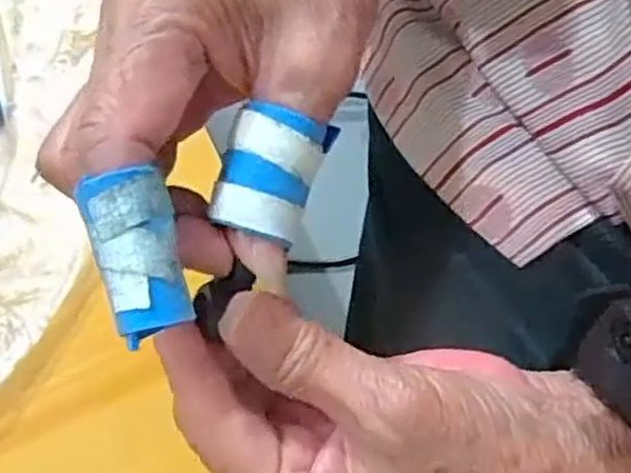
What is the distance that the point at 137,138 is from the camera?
173 mm

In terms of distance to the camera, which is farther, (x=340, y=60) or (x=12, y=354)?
(x=12, y=354)

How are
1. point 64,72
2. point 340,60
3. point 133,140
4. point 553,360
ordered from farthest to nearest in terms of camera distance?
point 64,72, point 553,360, point 340,60, point 133,140

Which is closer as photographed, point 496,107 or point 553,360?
point 553,360

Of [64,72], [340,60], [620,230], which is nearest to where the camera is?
[340,60]

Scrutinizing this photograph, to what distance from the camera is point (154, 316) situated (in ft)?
0.548

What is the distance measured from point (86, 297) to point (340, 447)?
0.466 feet

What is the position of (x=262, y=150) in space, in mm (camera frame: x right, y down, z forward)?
(-14, -23, 200)

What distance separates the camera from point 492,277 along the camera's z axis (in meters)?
0.278

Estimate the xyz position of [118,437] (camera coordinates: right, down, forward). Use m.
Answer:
(-0.079, 0.081, 0.299)

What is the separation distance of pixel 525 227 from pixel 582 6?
80 mm

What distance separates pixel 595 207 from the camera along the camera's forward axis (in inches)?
11.31

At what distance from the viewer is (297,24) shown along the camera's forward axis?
197 millimetres

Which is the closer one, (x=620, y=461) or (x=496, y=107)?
(x=620, y=461)

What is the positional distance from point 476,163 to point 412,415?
126 millimetres

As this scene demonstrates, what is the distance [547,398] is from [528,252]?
2.68 inches

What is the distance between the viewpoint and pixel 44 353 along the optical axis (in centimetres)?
30.4

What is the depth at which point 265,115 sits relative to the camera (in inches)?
7.93

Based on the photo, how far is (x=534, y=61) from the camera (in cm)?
27.8

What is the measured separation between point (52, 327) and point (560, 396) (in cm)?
19.7

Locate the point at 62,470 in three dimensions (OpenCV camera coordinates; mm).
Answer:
(-101, 94, 297)

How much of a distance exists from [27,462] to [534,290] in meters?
0.208

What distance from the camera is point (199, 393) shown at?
0.667ft
